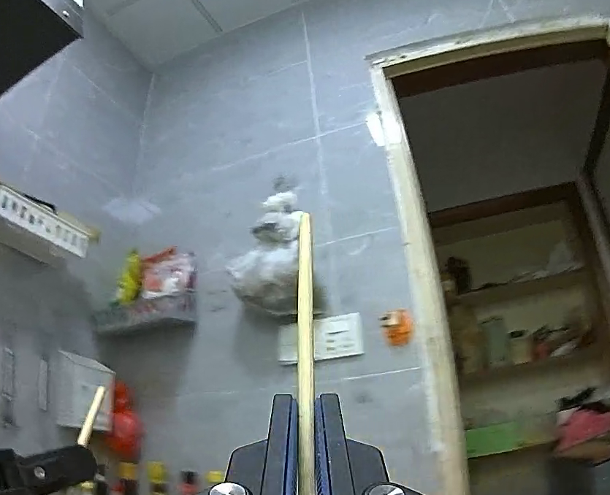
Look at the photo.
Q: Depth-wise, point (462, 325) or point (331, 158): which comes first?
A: point (331, 158)
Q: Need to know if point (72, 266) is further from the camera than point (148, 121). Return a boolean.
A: false
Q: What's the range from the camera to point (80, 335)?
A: about 0.965m
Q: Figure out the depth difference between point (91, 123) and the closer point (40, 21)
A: about 0.675m
